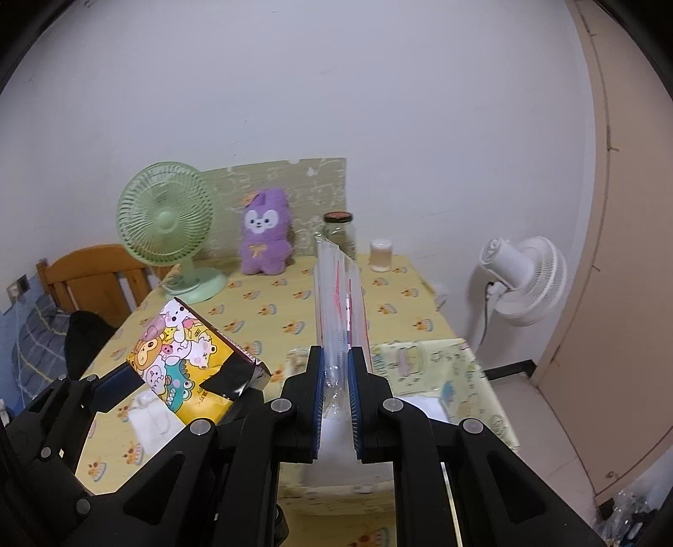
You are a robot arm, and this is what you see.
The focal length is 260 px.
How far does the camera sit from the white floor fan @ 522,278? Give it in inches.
The z-distance from the camera to the white floor fan @ 522,278 is 24 in.
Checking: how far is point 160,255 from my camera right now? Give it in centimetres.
The estimated depth of point 160,255 from the camera is 44 cm.
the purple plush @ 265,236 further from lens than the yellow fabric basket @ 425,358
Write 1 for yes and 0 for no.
1
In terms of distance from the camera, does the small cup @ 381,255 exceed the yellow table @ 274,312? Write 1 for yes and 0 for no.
1
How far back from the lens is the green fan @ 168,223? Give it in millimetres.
The green fan @ 168,223 appears at a camera distance of 411 mm.
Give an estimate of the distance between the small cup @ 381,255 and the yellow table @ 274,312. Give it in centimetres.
The actual distance between the small cup @ 381,255 and the yellow table @ 274,312 is close to 30 cm.
